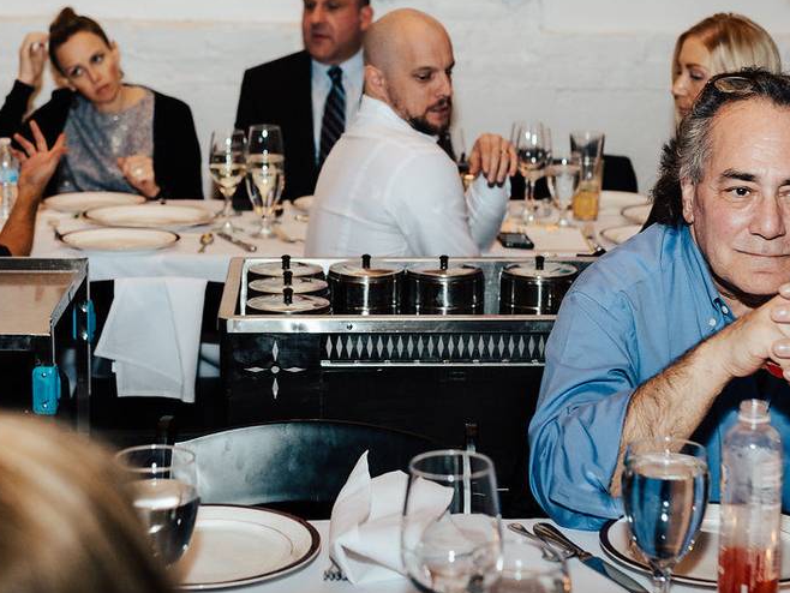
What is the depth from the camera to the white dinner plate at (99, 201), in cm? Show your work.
Edges: (42, 204), (144, 201)
True span parallel to the image plane ≈ 33.2 cm
Span in the image = sqrt((144 - 42)^2 + (204 - 201)^2) = 102 px
Focal length ≈ 1340 px
Depth = focal length * true span / span in the image = 1340 * 33.2 / 102 = 436.2 cm
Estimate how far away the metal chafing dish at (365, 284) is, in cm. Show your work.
Edges: (328, 281), (403, 281)
True span parallel to the image plane ≈ 15.4 cm
Span in the image = 403 - 328 = 75 px
Depth = focal length * true span / span in the image = 1340 * 15.4 / 75 = 275.1 cm
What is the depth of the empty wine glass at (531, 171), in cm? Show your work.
Edges: (520, 124), (534, 222)
True span parallel to the image plane ≈ 28.9 cm
Span in the image = sqrt((534 - 520)^2 + (222 - 124)^2) = 99 px
Depth = focal length * true span / span in the image = 1340 * 28.9 / 99 = 391.2 cm
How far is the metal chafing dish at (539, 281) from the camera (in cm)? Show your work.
Edges: (500, 274), (577, 274)
True span parallel to the image plane ≈ 16.0 cm
Span in the image = 577 - 500 = 77 px
Depth = focal length * true span / span in the image = 1340 * 16.0 / 77 = 278.4 cm
